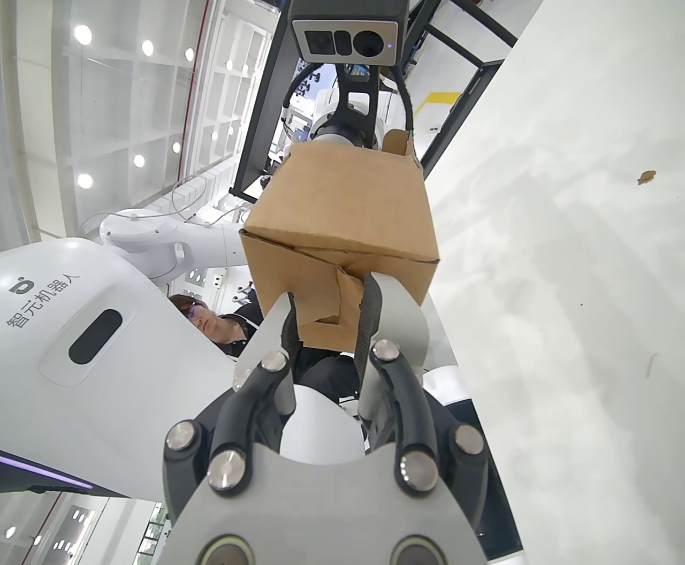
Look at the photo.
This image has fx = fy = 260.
Operator: Depth of the spot at (588, 174) from the viewer (cm)? No need to be exact.
Robot: Its depth is about 23 centimetres.
Operator: From the camera, how far is the spot at (176, 453) (cm)? No need to be exact.
Robot: Depth: 6 centimetres.
Operator: Of the spot at (559, 116) and the spot at (227, 126), which sits deeper in the scene?
Robot: The spot at (227, 126) is the more distant one.
Operator: Find the distance between the spot at (563, 138) and the camera. I need it in cm. No need to be exact.
Robot: Approximately 27 centimetres.
